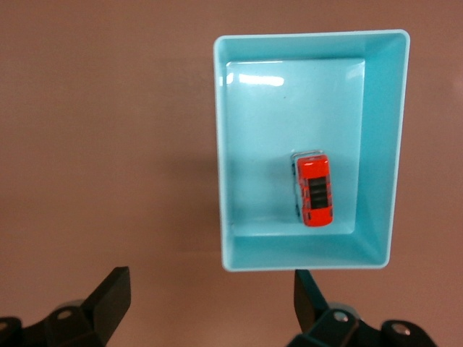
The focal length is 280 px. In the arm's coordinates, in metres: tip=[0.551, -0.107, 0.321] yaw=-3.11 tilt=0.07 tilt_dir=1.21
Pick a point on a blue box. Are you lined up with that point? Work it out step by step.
Blue box: pixel (294, 93)
Going straight down, the gripper lands at: (228, 181)
Offset right in the image ≈ 0.106 m
Offset up in the image ≈ 0.136 m
Image right, in the arm's axes = (cos(yaw), sin(yaw)) = (cos(-3.11), sin(-3.11)) = (-1.000, -0.032)
Image up, in the arm's axes = (-sin(yaw), cos(yaw)) = (0.032, -1.000)
Move = offset right · image right + offset up · image up = 0.106 · (-1.000, -0.032) + 0.136 · (0.032, -1.000) = (-0.102, -0.139) m
New position = tip + move = (0.551, -0.107) + (-0.102, -0.139) = (0.449, -0.246) m
Distance to move = √((-0.102)² + (-0.139)²) = 0.172 m
Lined up (within 0.02 m)? 0.172 ≥ 0.02, so no
